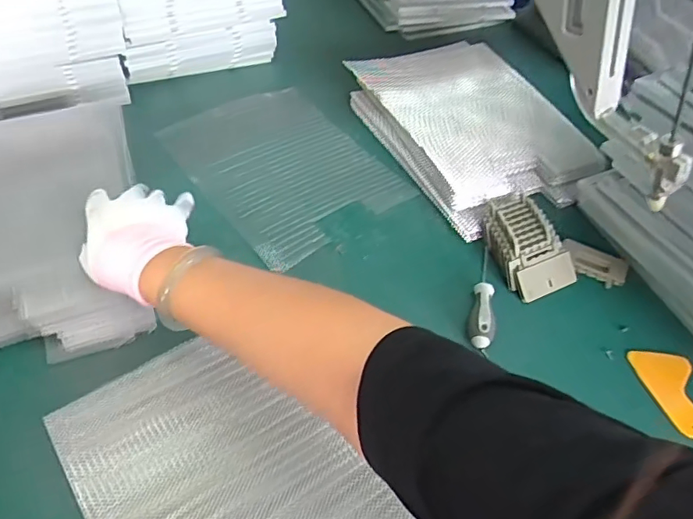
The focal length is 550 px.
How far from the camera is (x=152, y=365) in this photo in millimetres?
572

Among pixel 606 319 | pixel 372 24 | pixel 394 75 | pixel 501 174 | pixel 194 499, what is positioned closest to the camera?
pixel 194 499

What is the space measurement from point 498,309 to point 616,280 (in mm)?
155

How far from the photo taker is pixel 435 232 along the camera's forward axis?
0.75m

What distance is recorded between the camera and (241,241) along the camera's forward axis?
0.70 metres

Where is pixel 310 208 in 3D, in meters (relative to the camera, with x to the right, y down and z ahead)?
(-0.048, -0.069, 0.740)

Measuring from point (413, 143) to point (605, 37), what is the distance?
0.49m

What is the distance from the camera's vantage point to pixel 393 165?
0.81m

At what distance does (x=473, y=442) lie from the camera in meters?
0.28

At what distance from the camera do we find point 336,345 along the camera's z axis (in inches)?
14.73

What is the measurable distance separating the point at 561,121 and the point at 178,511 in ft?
2.20

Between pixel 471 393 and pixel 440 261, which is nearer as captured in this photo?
pixel 471 393

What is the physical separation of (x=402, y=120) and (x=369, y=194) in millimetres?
127

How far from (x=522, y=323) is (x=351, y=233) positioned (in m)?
0.24

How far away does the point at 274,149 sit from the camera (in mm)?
827

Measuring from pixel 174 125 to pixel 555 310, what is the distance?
607mm

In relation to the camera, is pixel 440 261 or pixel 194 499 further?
pixel 440 261

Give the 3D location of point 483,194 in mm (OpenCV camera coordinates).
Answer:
(185, -88, 739)

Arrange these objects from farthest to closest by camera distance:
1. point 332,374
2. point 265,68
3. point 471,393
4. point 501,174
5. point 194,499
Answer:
point 265,68 > point 501,174 > point 194,499 > point 332,374 > point 471,393

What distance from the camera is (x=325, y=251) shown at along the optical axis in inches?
28.32

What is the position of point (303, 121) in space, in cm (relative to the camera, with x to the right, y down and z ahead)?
(-6.9, -22.0, 87.5)

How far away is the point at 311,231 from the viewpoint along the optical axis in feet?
2.34

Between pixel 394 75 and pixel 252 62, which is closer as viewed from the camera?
pixel 394 75
